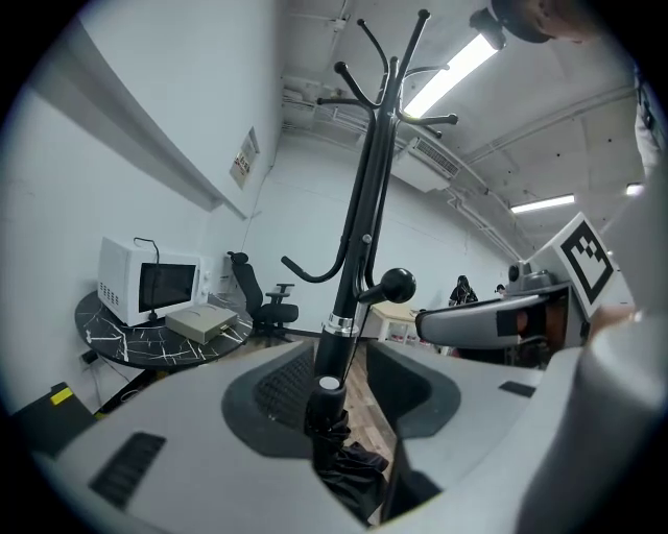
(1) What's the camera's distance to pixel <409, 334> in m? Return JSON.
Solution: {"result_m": 2.41}
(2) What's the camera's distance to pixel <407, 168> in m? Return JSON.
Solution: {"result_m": 2.09}
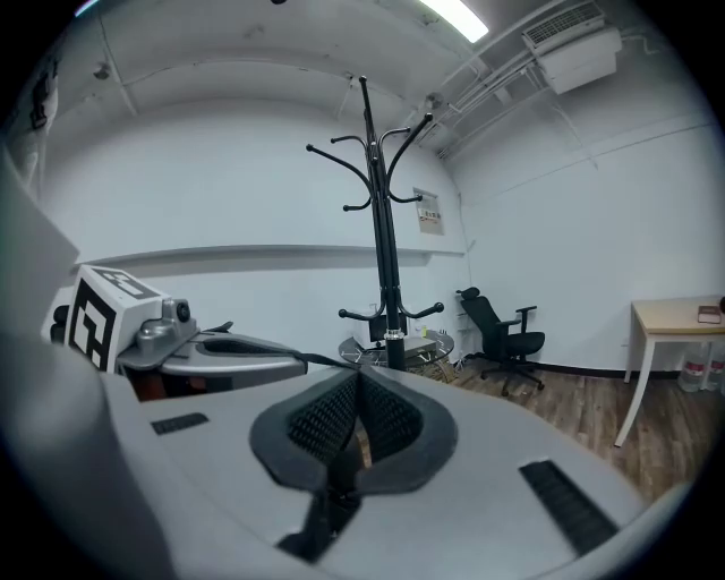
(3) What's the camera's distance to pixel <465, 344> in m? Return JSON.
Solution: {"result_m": 1.99}
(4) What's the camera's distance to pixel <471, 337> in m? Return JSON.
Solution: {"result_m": 2.05}
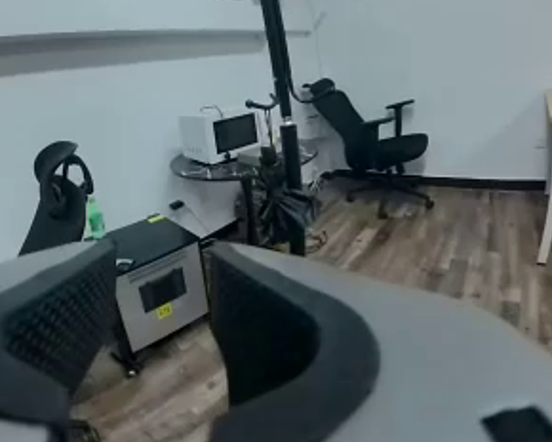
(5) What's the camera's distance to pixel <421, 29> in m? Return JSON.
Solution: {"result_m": 2.00}
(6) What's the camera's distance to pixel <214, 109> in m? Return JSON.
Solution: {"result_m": 1.35}
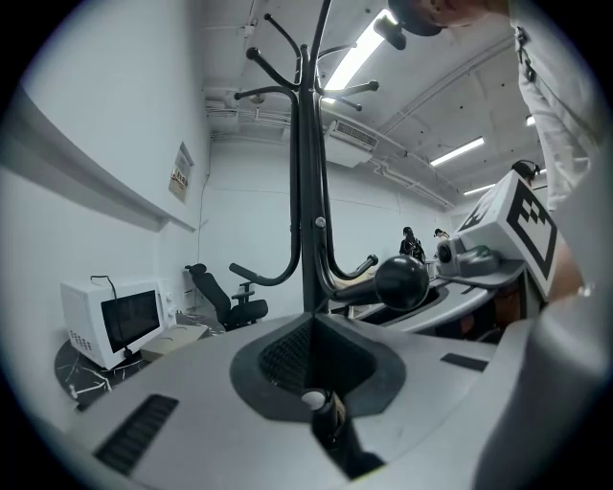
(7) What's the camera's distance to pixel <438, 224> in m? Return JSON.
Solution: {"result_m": 4.36}
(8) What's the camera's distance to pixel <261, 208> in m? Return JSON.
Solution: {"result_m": 2.11}
